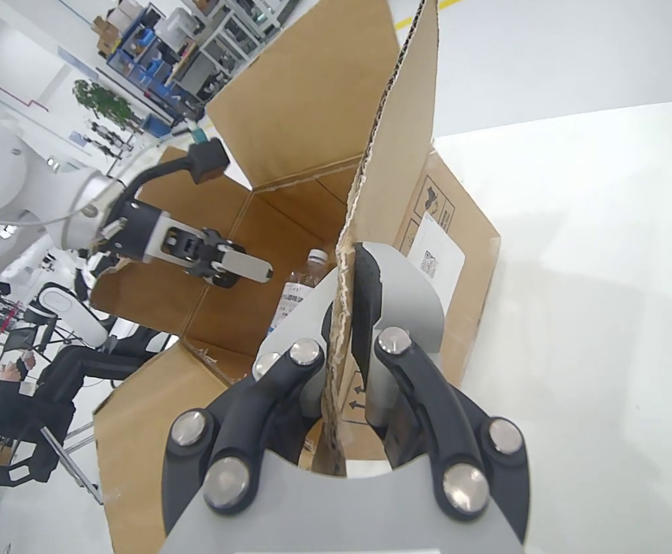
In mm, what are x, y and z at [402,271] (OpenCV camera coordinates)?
(21, -2, 102)

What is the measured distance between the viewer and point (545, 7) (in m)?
1.28

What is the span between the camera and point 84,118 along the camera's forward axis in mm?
4816

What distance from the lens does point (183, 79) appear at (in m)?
3.98

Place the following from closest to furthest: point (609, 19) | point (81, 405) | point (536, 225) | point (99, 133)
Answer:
point (536, 225) < point (609, 19) < point (81, 405) < point (99, 133)

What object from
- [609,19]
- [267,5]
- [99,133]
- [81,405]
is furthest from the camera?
[99,133]

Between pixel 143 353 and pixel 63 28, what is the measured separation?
441.4 cm

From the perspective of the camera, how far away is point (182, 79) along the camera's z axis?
397.1 cm

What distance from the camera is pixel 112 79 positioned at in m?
4.13

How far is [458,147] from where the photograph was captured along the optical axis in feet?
1.46

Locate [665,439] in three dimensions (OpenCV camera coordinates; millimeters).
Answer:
(234, 117, 197)

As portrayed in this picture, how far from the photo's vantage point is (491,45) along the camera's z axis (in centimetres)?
140.9

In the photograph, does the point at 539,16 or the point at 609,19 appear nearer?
the point at 609,19

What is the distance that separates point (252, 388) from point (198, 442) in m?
0.01

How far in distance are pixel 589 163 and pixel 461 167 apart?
15.6 centimetres

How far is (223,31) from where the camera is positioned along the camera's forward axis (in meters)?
3.61

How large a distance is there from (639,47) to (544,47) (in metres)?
0.37

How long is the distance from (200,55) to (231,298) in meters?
4.74

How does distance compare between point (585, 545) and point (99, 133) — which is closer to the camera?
point (585, 545)

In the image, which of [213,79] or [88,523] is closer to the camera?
[88,523]

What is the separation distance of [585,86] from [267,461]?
4.908ft

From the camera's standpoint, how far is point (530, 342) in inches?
11.26

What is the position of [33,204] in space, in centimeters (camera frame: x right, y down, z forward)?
(-24.0, -5.7, 24.8)
